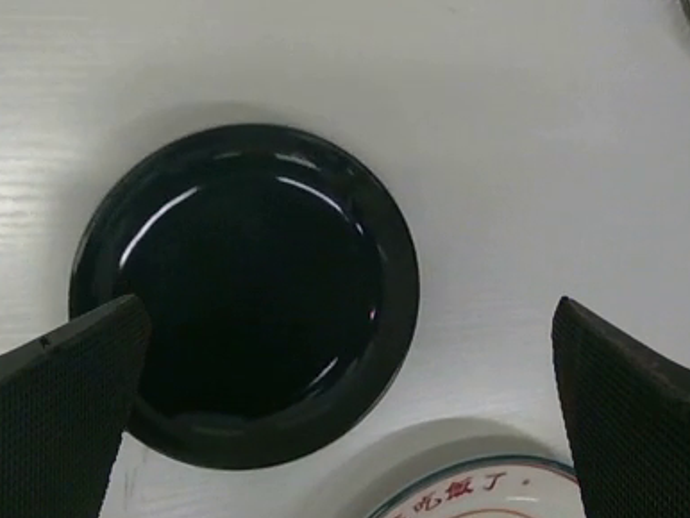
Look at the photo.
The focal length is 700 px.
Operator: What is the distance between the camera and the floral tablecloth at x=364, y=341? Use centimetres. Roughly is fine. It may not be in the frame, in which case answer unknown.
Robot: unknown
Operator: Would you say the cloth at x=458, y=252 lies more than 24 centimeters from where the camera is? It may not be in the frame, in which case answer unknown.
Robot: unknown
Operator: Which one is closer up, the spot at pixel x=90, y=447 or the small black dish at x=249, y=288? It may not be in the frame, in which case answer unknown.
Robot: spot at pixel x=90, y=447
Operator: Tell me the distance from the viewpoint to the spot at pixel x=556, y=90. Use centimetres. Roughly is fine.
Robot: 35
